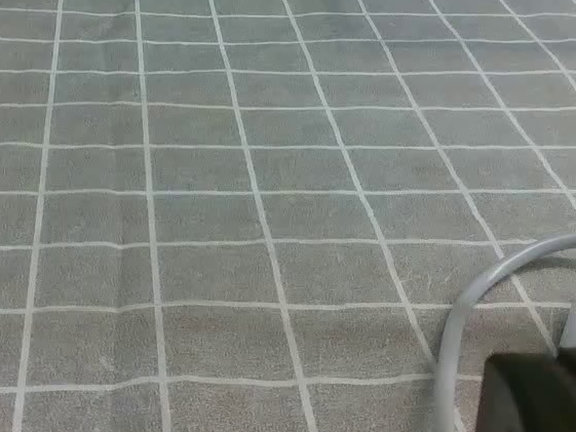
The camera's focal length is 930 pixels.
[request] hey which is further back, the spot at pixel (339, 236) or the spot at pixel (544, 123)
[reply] the spot at pixel (544, 123)
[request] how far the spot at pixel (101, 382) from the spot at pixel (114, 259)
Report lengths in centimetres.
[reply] about 6.6 cm
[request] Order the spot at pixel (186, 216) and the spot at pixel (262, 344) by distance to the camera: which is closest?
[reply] the spot at pixel (262, 344)
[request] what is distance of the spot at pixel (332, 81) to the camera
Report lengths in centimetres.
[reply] about 49.0 cm
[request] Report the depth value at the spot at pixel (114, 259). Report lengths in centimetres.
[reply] about 36.2 cm
